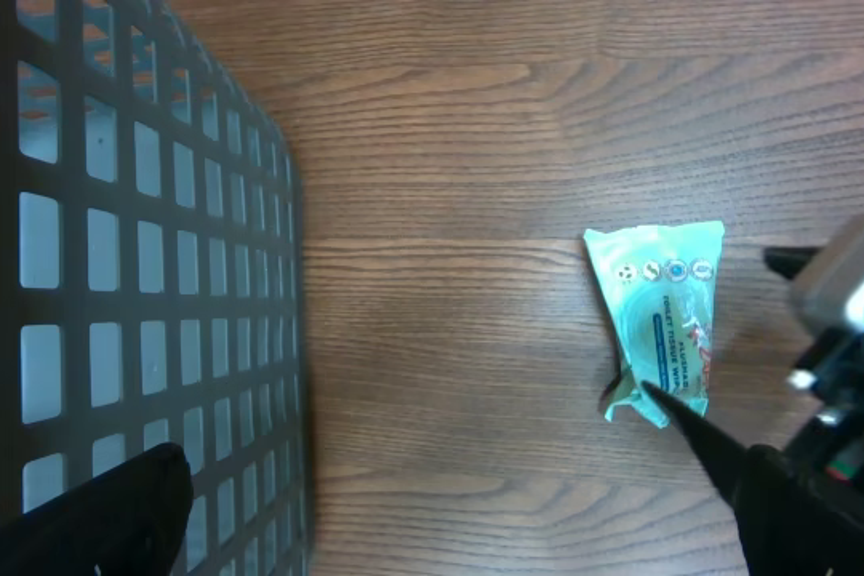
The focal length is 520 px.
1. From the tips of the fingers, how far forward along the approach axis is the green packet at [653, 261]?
0.241 m
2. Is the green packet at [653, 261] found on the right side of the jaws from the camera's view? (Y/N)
Y
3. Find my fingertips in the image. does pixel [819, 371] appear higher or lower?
higher
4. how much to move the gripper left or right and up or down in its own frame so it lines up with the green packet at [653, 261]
right: 0.129 m and down: 0.060 m
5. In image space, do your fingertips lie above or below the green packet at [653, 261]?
below
